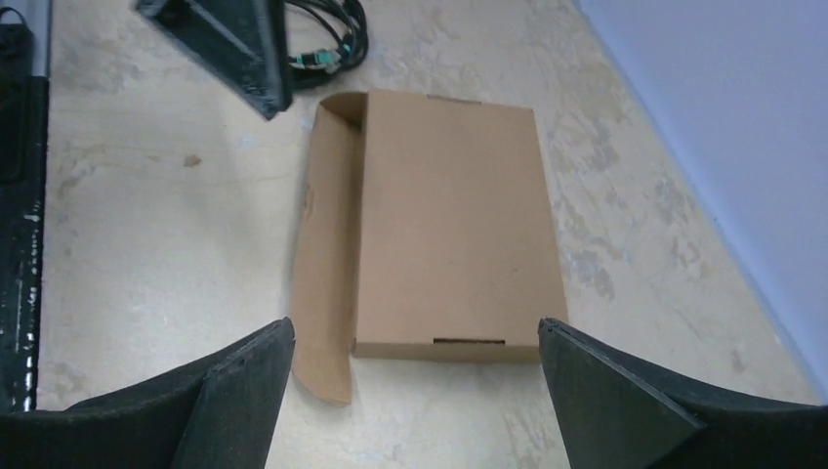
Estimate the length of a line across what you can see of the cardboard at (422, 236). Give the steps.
Physical size ≈ 24.1 cm
Edge pixels: (296, 256), (551, 217)
Size in the image = √((551 - 296)² + (256 - 217)²) = 258 px
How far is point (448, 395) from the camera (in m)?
0.380
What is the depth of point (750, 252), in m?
0.517
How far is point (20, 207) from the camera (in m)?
0.378
